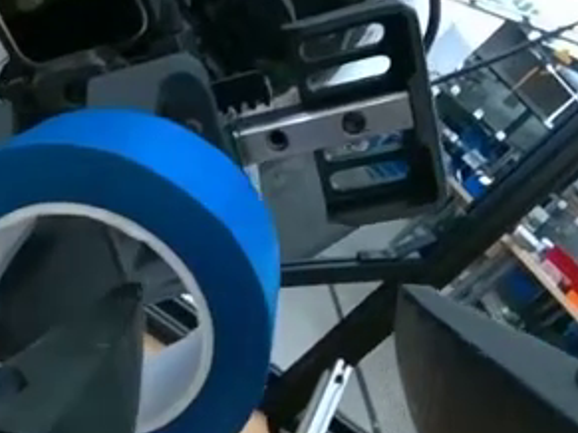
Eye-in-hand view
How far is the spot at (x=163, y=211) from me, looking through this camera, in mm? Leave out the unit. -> 92
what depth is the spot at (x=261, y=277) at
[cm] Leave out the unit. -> 9.6
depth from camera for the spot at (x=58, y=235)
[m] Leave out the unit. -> 0.118
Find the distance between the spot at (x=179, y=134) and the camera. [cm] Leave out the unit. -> 10.7
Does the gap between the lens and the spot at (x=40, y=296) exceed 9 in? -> No
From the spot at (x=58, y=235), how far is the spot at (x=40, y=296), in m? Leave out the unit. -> 0.012
